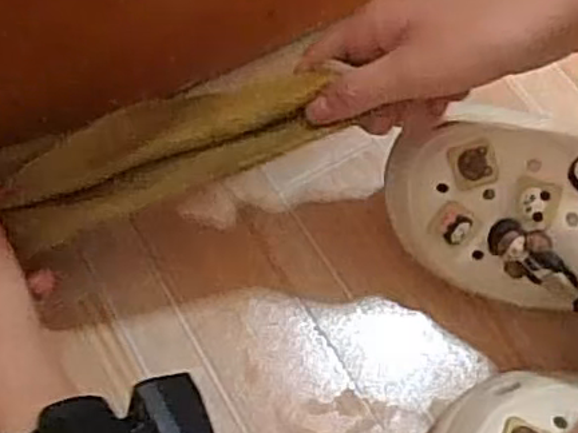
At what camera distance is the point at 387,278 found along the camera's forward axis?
472 mm

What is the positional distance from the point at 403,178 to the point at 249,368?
131 mm

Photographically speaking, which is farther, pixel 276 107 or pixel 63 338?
pixel 63 338

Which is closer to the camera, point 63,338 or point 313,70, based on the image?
point 313,70

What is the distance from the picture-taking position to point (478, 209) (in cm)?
41.3

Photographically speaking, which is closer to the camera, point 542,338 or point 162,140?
point 162,140

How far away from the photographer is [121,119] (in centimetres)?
38.8

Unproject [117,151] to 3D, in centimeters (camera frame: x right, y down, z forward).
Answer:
(-8.3, -3.1, 38.9)

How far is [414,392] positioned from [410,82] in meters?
0.179

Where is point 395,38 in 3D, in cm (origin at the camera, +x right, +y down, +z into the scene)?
(4.5, -7.7, 35.3)

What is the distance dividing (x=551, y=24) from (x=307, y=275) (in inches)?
7.89

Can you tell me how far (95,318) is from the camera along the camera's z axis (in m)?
0.440

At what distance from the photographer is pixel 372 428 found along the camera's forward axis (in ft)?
1.421

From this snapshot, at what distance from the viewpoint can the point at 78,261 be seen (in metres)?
0.446

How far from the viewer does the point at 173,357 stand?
1.427 feet

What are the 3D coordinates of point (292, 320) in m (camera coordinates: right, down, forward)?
(0.002, 0.058, 0.452)

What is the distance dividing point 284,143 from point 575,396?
187mm

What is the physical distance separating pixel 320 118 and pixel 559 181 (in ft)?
0.396

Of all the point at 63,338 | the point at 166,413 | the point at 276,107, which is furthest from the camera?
the point at 63,338

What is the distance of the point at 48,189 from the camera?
0.387 m

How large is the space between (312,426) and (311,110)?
0.557 ft

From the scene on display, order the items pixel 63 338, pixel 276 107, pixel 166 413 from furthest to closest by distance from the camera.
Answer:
pixel 63 338 → pixel 276 107 → pixel 166 413

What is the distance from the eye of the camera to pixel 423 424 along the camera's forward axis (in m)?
0.437
